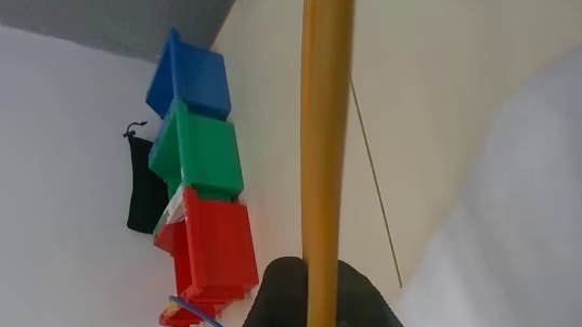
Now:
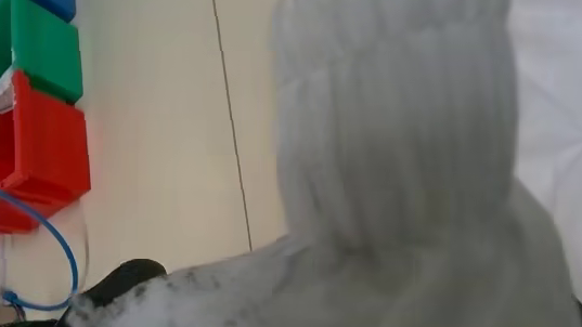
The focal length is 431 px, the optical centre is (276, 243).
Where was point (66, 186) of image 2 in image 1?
[237, 284]
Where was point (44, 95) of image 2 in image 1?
[210, 202]
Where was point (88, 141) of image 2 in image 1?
[252, 235]
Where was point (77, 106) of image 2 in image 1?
[240, 200]
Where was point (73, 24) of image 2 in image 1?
[229, 120]
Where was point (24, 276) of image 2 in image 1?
out of view
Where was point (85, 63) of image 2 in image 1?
[242, 158]
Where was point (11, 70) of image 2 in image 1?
[182, 187]
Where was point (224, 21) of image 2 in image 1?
[362, 115]
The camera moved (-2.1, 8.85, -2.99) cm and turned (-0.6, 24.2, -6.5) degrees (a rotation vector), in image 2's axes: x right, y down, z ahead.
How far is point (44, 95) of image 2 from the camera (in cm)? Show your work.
In image 1: (210, 202)
Lens distortion: small
With the camera's turn undone = (210, 202) rotated by (0.6, -24.2, 6.5) degrees = (4, 170)
Parallax in y = 170 - 95 = 75 px
Pixels from centre = 170 - 243 = -73 px
Depth = (focal length * move down - pixels from centre * move ahead) / parallax = (431 * 8.85 - (-73) * (-2.99)) / 75 = (3814.35 - 218.27) / 75 = 3596.08 / 75 = 47.9 cm
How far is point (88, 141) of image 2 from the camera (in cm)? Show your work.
In image 1: (252, 235)
Lens distortion: small
With the camera's turn undone = (252, 235) rotated by (0.6, -24.2, 6.5) degrees = (55, 215)
Parallax in y = 215 - 141 = 74 px
Pixels from centre = 215 - 243 = -28 px
Depth = (focal length * move down - pixels from centre * move ahead) / parallax = (431 * 8.85 - (-28) * (-2.99)) / 74 = (3814.35 - 83.72) / 74 = 3730.63 / 74 = 50.4 cm
